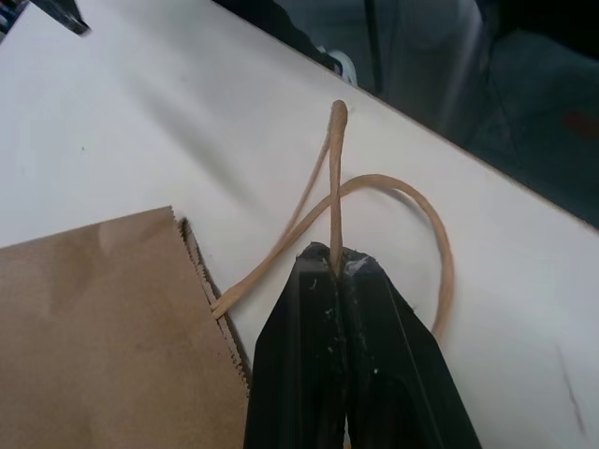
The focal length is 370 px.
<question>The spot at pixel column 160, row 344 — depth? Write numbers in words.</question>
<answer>thirteen centimetres</answer>
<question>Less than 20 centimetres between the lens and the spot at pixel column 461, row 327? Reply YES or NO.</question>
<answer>YES</answer>
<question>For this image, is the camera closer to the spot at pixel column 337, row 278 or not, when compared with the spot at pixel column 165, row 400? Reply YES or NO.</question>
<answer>YES</answer>
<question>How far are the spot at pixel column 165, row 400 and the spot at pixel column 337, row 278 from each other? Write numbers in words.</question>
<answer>eight centimetres</answer>
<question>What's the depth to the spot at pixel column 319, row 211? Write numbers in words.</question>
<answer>fifteen centimetres</answer>
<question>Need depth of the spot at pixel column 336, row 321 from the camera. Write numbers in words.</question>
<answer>seven centimetres</answer>
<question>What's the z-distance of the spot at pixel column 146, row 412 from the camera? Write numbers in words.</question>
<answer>twelve centimetres</answer>
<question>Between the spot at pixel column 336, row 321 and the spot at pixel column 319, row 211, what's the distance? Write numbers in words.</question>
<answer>nine centimetres</answer>
